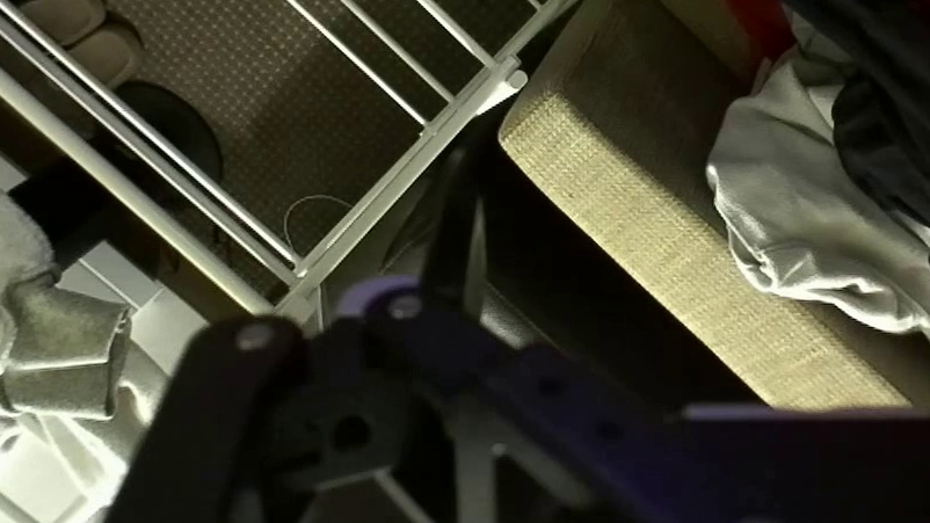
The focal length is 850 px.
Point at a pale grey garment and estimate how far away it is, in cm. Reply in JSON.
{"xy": [822, 247], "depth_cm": 73.6}
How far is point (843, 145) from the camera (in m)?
0.698
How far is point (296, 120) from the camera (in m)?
1.656
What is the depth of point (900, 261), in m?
0.759
